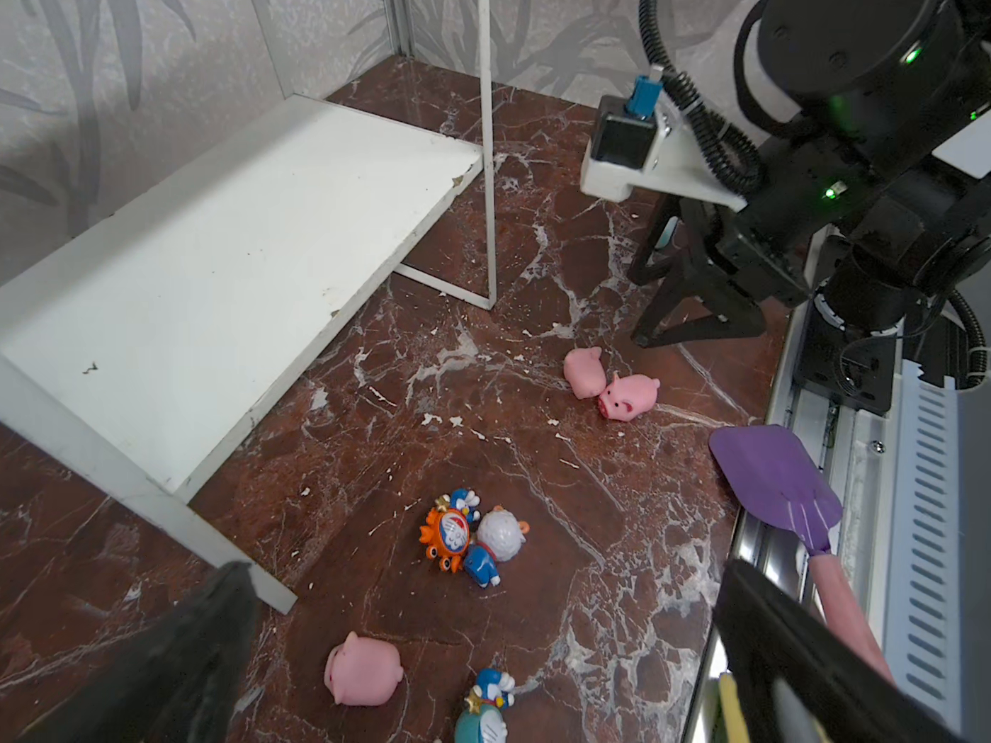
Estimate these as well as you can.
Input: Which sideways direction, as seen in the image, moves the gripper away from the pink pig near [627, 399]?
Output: left
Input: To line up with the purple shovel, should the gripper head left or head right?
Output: right
